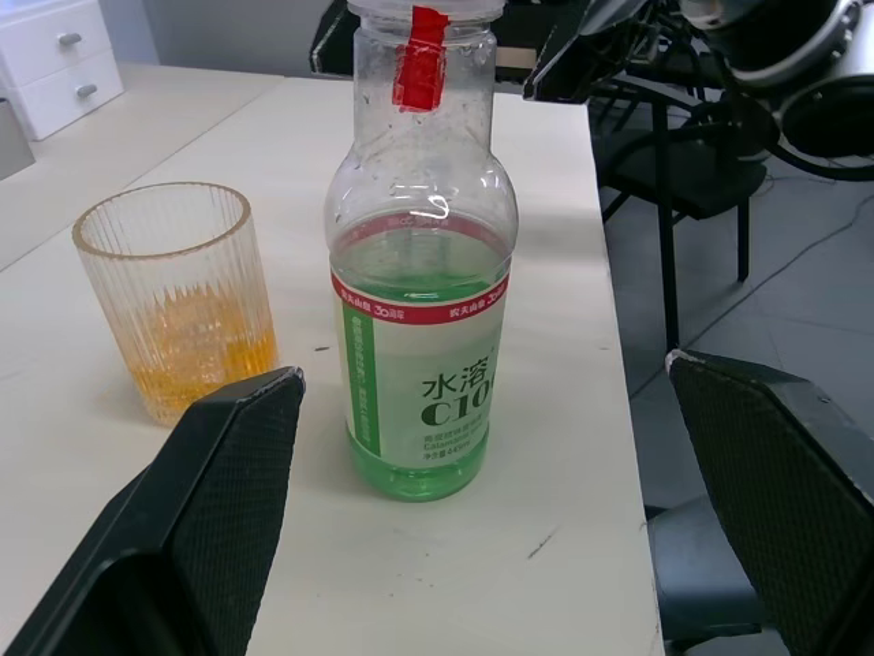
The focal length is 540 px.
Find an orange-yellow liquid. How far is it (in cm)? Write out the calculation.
Position in the image: (180, 342)
Edge pixels: (135, 379), (255, 312)
Size in pixels = √((255 - 135)² + (379 - 312)²) = 137 px
Real size ≈ 5.9 cm
Depth = focal length × real size / size in pixels = 540 × 5.9 / 137 = 23.3 cm
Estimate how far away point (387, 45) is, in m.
0.14
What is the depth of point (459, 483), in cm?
22.6
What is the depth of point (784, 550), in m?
0.07
